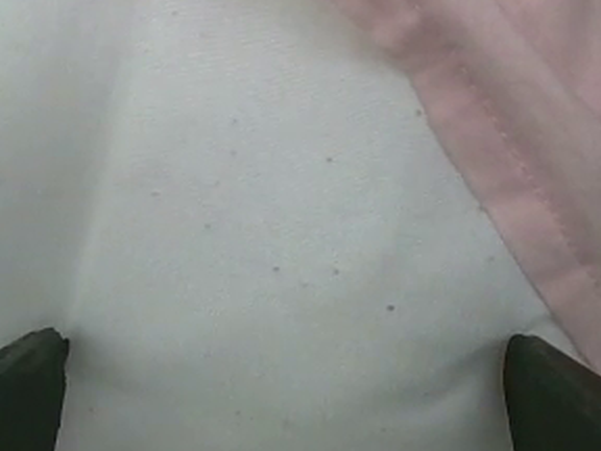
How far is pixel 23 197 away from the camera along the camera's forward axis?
0.466ft

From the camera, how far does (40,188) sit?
0.468 ft

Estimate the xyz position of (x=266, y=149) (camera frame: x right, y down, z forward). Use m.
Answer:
(-0.006, -0.013, 0.144)

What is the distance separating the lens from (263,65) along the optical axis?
0.144 meters

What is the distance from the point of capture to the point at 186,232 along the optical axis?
5.68 inches

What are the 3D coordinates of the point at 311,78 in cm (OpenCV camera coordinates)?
(0.2, -2.6, 14.4)

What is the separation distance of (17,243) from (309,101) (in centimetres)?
5.7

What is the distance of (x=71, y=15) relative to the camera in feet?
0.458

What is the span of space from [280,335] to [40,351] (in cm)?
4.1

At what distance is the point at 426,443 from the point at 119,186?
0.072 meters

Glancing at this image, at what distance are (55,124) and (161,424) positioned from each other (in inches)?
2.19

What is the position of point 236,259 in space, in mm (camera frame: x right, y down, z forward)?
(-11, 6, 144)

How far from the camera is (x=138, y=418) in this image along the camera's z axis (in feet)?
0.477

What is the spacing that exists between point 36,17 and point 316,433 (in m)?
0.086

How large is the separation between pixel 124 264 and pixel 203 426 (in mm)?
32

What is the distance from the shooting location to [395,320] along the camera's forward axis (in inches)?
5.70

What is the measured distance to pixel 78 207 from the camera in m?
0.144

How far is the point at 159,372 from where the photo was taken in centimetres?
14.5
